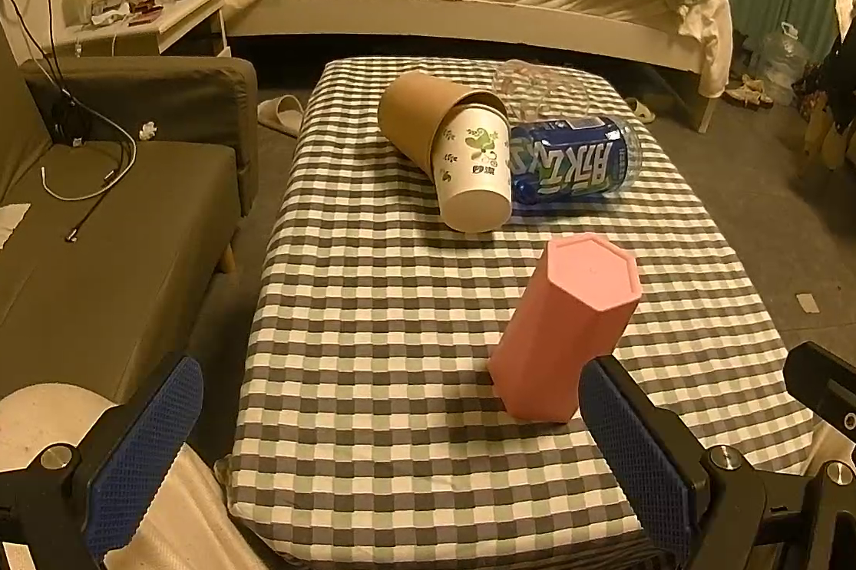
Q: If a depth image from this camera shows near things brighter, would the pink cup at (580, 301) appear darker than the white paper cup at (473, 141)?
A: no
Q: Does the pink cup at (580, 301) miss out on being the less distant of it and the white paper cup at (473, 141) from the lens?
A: no
